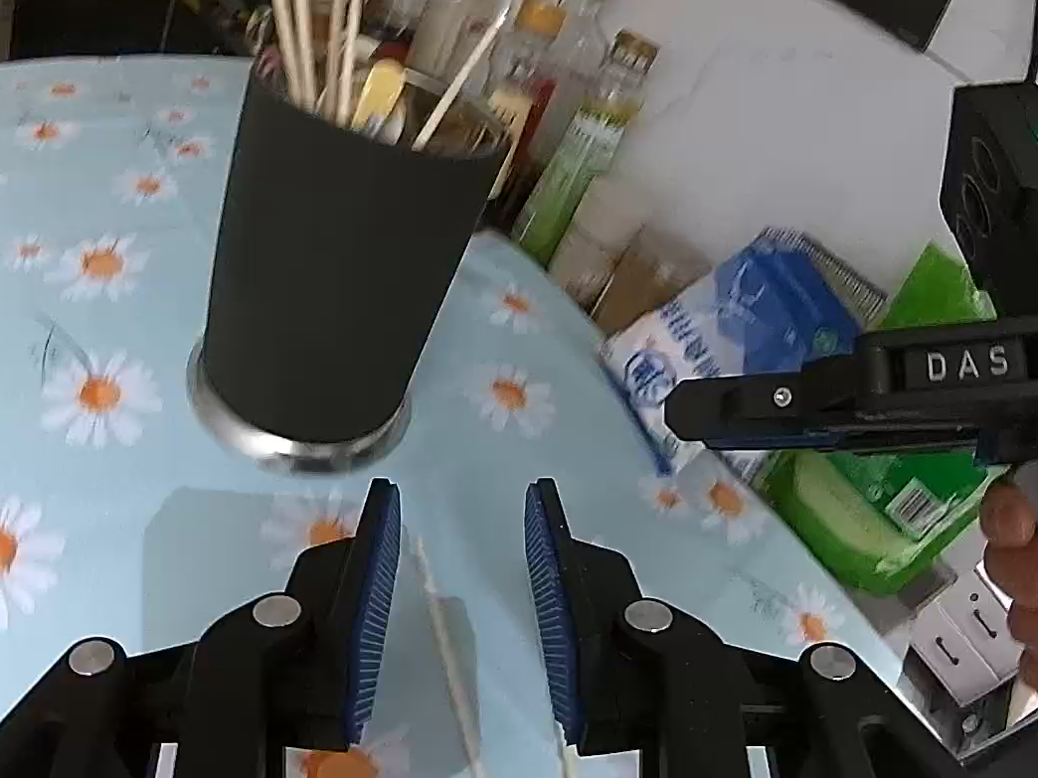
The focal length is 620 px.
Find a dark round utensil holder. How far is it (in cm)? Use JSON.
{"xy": [344, 235], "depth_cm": 20.6}
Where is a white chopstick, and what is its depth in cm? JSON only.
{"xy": [443, 105], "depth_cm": 25.8}
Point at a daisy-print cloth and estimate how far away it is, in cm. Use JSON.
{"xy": [52, 491], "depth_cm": 21.3}
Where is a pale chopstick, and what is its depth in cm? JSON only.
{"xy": [427, 581], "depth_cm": 25.5}
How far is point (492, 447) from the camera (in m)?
0.332
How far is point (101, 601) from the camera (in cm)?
19.0
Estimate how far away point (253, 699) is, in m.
0.061
